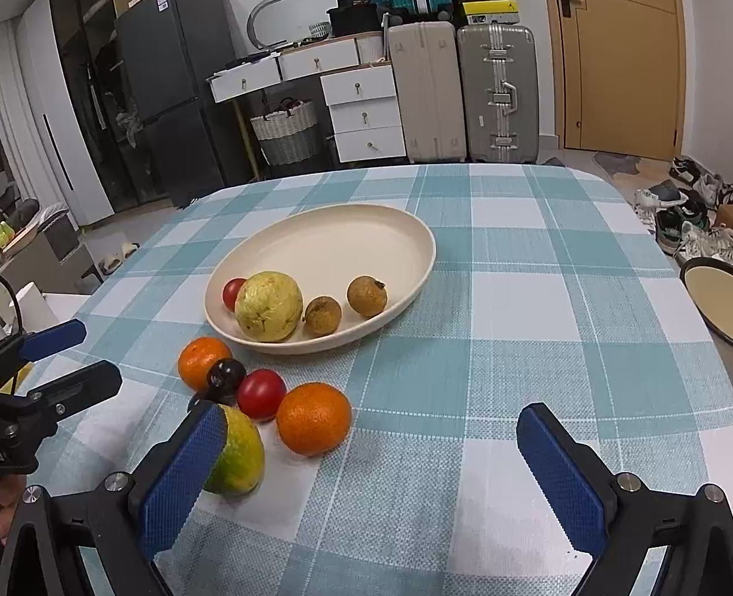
<question>Please report how much more distance separates the camera from the spot at pixel <400, 140> than from the spot at pixel <436, 595>. Use m.</question>
<answer>1.74</answer>
<question>How far from the camera would you say the spot at pixel <296, 162> is (m)?</question>
<answer>2.10</answer>
<question>If I'm looking through this camera, how far away is the spot at pixel <383, 76> (m)?</question>
<answer>1.63</answer>
<question>Distance from camera: which is greater, the spot at pixel <481, 381> or the spot at pixel <217, 128>?</question>
<answer>spot at pixel <217, 128></answer>
